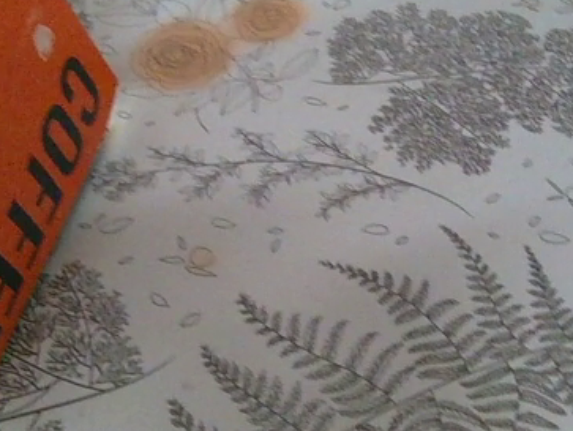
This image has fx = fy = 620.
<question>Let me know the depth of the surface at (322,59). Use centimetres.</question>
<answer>~25.0 cm</answer>
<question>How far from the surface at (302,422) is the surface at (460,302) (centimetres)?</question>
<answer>~6.2 cm</answer>
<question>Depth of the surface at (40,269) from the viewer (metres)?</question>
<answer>~0.192 m</answer>
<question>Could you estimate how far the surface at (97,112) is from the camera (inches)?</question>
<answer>~8.4 in</answer>
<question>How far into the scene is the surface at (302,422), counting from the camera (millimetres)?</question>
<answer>~177 mm</answer>
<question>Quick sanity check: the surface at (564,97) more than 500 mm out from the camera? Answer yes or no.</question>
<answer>no</answer>
